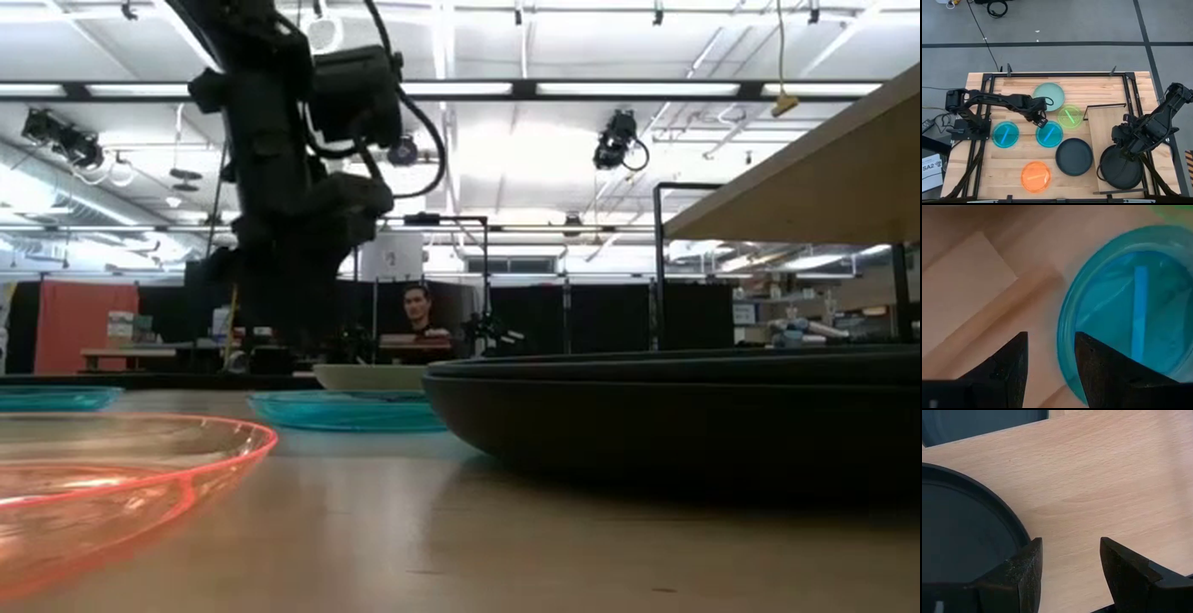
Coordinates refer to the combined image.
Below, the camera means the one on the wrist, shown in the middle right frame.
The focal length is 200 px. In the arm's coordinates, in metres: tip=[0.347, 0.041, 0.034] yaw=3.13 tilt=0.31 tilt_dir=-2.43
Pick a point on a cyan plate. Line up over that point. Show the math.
Cyan plate: pixel (1173, 310)
Going straight down, the gripper lands at: (1034, 322)
Offset right in the picture ≈ 0.123 m
Offset up in the picture ≈ 0.005 m
Picture right, in the arm's axes = (cos(yaw), sin(yaw)) = (cos(3.13), sin(3.13)) = (-1.000, 0.012)
Picture up, in the arm's axes = (-sin(yaw), cos(yaw)) = (-0.012, -1.000)
Move = offset right · picture right + offset up · picture up = 0.123 · (-1.000, 0.012) + 0.005 · (-0.012, -1.000) = (-0.123, -0.004) m
New position = tip + move = (0.347, 0.041) + (-0.123, -0.004) = (0.224, 0.037) m
Distance to move = √((-0.123)² + (-0.004)²) = 0.123 m
Lined up before the move (within 0.02 m)? 0.123 ≥ 0.02, so no
